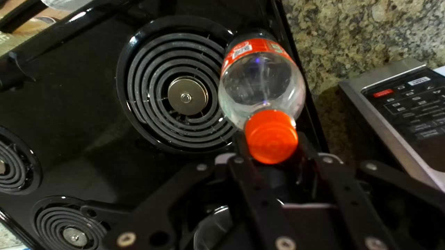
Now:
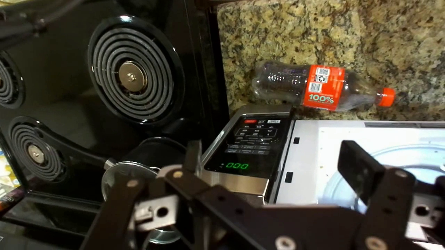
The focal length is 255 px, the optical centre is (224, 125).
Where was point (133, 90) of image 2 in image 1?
[192, 113]
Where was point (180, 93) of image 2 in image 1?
hidden
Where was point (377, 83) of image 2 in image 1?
out of view
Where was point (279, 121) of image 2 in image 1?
[427, 77]
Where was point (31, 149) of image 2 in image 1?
[67, 233]
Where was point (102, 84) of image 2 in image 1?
[148, 120]
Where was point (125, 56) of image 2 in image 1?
[173, 73]
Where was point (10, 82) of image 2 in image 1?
[19, 162]
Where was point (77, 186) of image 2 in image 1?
out of view
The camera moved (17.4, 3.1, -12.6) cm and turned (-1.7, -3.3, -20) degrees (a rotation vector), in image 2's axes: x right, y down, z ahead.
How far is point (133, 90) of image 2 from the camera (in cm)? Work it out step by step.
Same point in image 1: (192, 113)
Lens distortion: small
With the camera's turn undone = (192, 113) rotated by (1.7, 3.3, 20) degrees = (214, 98)
Disparity in x = 214 − 133 = 81 px
Pixels from centre = 214 − 224 = -10 px
Depth = (focal length × move right − pixels from centre × move ahead) ÷ disparity = (255 × 17.4 − (-10) × (-12.6)) ÷ 81 = (4437 − 126) ÷ 81 = 4311 ÷ 81 = 53.2 cm
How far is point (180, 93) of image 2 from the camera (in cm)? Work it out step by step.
Same point in image 1: hidden, so can't triangulate
Depth ≈ 50.3 cm
